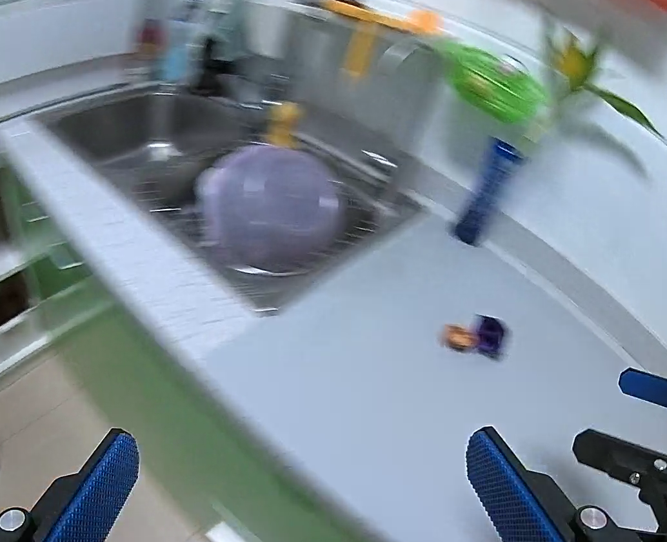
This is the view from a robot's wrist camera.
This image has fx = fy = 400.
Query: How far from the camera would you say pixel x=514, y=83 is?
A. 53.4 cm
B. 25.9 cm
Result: A. 53.4 cm
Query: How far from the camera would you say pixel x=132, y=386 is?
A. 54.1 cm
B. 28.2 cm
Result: A. 54.1 cm
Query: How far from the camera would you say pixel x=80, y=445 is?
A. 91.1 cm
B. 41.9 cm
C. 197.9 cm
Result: A. 91.1 cm
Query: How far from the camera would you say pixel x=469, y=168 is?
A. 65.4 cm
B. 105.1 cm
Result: A. 65.4 cm
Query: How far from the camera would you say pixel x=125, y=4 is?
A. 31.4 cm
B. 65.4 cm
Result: B. 65.4 cm
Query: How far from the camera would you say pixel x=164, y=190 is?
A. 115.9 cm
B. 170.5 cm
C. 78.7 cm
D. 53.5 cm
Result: D. 53.5 cm
